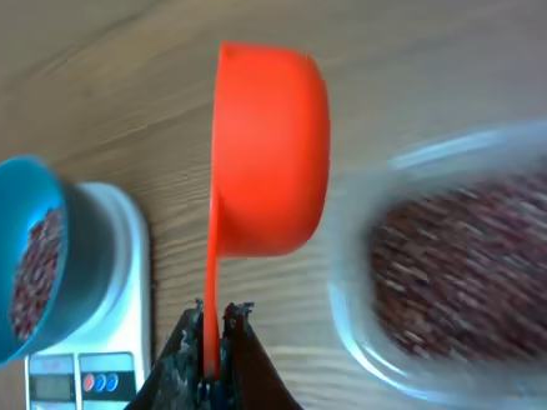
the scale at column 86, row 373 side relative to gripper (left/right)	left
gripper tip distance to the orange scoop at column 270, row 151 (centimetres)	4.3
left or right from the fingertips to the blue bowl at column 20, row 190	left
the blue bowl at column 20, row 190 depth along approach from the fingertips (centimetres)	27.3
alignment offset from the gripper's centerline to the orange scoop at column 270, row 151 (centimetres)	1.1 to the right, 3.9 up
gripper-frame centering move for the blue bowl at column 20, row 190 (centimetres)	19.5 to the left, 9.4 down
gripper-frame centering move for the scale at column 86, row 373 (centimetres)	12.2 to the left, 22.9 down
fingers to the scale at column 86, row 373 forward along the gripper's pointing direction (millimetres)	181
